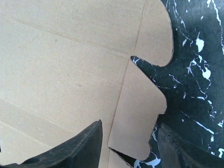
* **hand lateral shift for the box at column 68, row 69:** left 6.0 cm
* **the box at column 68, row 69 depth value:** 18.0 cm
